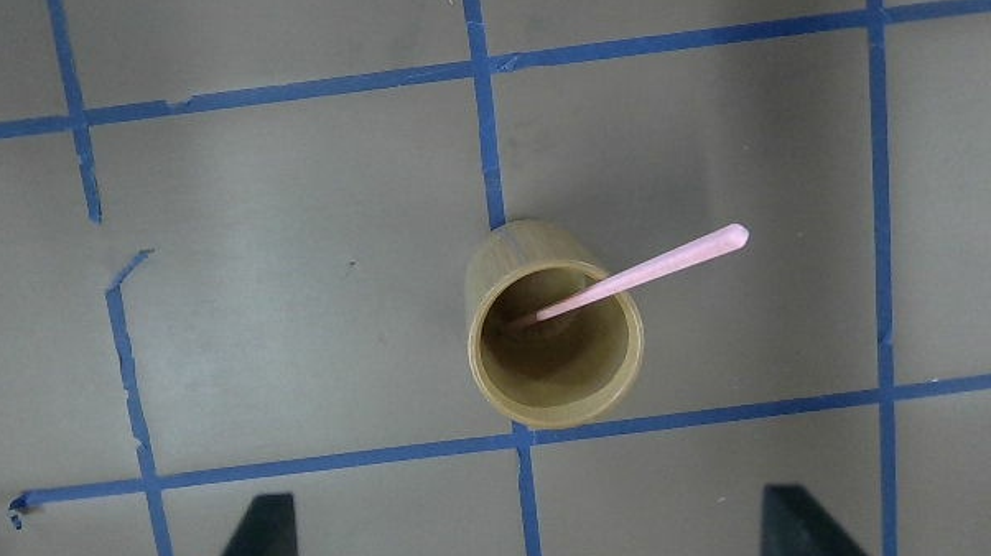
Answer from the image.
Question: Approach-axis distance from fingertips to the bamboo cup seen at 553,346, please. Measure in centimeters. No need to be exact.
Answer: 29 cm

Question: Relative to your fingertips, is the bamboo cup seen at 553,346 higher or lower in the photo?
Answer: higher

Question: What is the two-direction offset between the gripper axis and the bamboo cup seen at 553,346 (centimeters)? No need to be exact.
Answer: 4 cm right, 4 cm down

